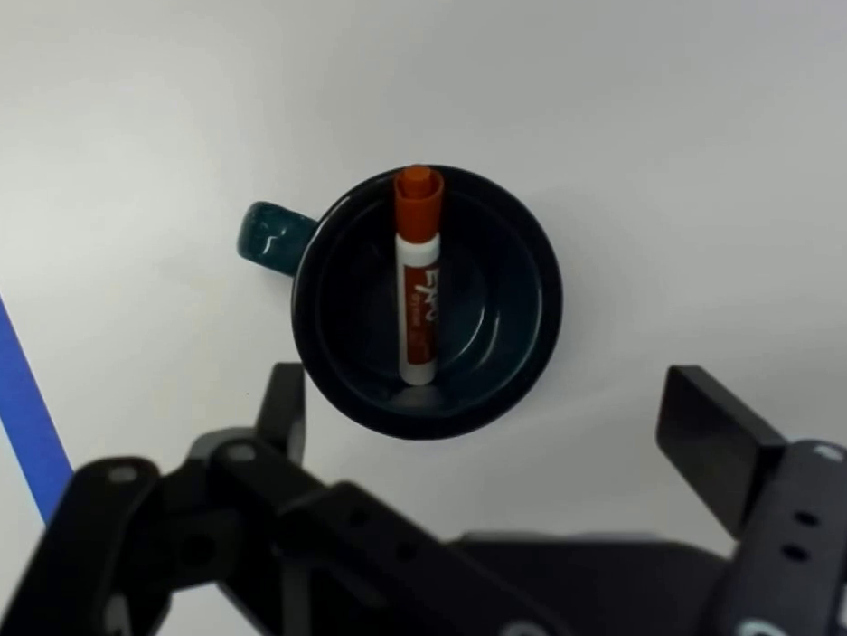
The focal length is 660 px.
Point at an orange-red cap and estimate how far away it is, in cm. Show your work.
Position in the image: (417, 180)
Edge pixels: (418, 165), (418, 242)
Span in the image = 242 - 165 = 77 px
Real span ~ 2.9 cm
Depth = focal length * real span / span in the image = 660 * 2.9 / 77 = 24.9 cm
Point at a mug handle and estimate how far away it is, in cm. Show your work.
Position in the image: (276, 230)
Edge pixels: (242, 224), (304, 249)
Span in the image = sqrt((304 - 242)**2 + (249 - 224)**2) = 67 px
Real span ~ 2.7 cm
Depth = focal length * real span / span in the image = 660 * 2.7 / 67 = 26.6 cm
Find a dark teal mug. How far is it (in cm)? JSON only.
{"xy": [501, 293], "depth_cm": 30.3}
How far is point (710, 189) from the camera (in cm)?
33.7
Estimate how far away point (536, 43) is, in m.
0.333
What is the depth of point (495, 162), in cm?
33.4
